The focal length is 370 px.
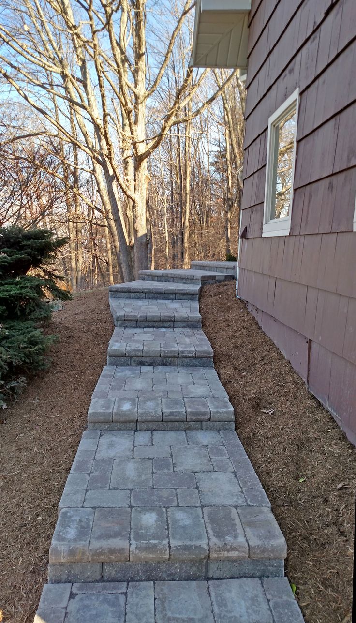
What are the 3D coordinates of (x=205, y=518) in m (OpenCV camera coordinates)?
(0.15, 1.10, 1.98)

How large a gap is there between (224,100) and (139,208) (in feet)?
25.8

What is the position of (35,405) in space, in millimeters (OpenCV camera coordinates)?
(-1299, 858, 3404)

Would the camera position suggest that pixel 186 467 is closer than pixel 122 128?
Yes

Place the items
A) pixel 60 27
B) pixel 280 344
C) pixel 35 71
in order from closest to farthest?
pixel 280 344
pixel 60 27
pixel 35 71

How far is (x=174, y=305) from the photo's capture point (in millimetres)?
5496

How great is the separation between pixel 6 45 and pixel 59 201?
4679 millimetres

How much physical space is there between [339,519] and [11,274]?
13.6 ft

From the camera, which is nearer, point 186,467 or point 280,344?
point 186,467

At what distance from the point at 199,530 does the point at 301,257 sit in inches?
88.4

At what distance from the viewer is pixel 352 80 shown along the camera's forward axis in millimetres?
2369

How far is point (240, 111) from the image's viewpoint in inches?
605

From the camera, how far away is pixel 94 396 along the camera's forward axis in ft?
10.3

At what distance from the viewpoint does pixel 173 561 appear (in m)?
1.81

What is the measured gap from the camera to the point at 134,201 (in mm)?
9117

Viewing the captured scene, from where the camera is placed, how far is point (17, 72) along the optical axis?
25.5 ft

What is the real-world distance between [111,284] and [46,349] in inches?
448

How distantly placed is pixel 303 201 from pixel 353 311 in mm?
1229

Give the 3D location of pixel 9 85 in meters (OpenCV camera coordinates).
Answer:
(-3.70, -4.97, 8.20)

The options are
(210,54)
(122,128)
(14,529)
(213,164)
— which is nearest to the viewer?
(14,529)

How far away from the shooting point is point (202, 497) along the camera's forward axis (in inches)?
84.1

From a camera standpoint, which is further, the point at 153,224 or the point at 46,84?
the point at 153,224

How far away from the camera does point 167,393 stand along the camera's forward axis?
10.6ft
